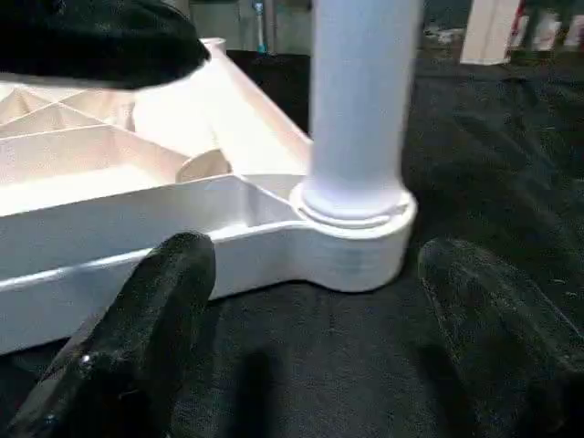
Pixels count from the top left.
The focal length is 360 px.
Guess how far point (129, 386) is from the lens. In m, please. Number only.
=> 0.059
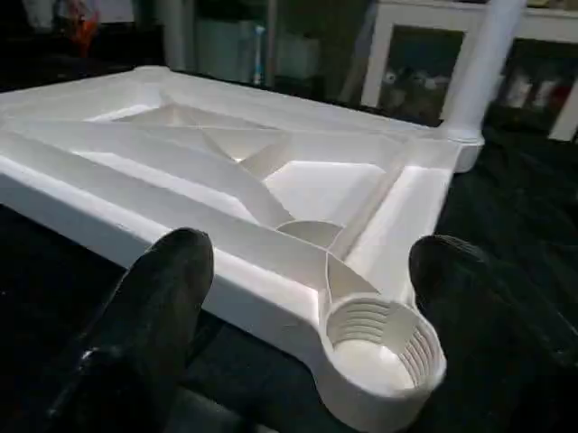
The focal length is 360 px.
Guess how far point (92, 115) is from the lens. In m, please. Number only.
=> 0.423
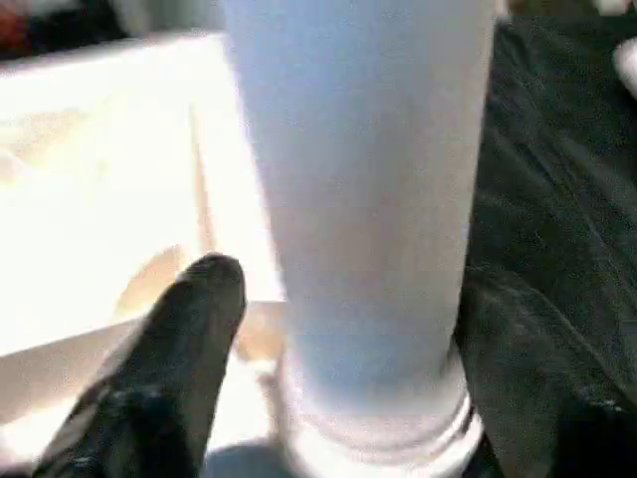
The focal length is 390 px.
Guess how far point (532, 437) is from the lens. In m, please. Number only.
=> 0.068
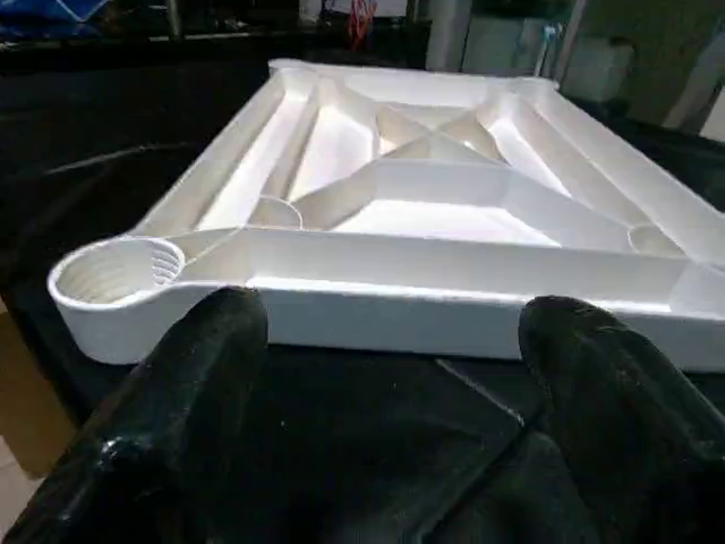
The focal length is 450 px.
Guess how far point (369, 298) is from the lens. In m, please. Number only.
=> 0.183
